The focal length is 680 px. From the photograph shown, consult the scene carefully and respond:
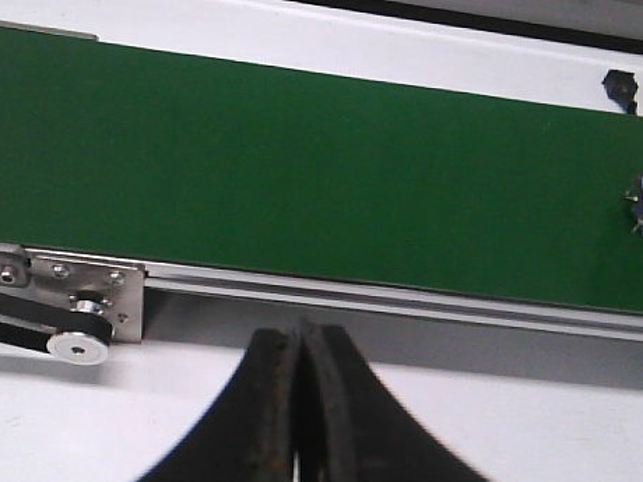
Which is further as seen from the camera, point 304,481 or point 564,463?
point 564,463

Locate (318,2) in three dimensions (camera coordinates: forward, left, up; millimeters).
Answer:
(579, 3, 204)

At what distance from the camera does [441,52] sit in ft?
1.855

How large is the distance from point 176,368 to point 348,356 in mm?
266

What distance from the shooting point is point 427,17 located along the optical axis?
0.590m

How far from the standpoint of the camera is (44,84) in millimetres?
361

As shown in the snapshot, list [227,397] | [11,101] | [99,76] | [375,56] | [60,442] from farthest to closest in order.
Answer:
1. [375,56]
2. [99,76]
3. [11,101]
4. [60,442]
5. [227,397]

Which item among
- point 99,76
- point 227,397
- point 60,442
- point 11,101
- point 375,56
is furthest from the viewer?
point 375,56

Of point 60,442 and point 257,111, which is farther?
point 257,111

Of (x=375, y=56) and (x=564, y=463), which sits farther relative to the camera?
(x=375, y=56)

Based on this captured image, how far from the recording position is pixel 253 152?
0.359 m

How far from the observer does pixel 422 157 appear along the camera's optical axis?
0.380 m

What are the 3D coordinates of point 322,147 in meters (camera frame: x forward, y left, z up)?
(0.370, 0.000, 0.051)

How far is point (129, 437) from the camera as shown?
1.072 feet

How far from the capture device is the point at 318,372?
0.326 ft

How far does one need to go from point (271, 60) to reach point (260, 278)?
0.258 m

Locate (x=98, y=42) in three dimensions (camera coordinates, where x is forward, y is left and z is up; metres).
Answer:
(0.389, 0.129, 0.115)

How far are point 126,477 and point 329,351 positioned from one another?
0.807 feet

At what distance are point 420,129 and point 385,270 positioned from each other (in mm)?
106

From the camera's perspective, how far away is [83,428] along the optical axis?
1.067 ft

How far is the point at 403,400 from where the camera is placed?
0.368 m

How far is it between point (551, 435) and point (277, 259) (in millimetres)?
177

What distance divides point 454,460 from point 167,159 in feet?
0.956
